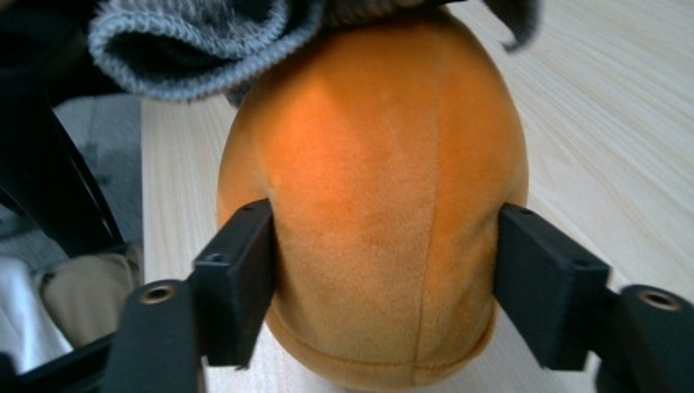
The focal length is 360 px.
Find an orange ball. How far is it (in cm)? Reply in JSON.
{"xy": [377, 203], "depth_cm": 7.4}
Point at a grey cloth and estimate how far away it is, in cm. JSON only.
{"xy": [189, 41], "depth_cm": 8.0}
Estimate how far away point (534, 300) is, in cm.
7.5
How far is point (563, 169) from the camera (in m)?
0.219
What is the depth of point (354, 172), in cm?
7.4
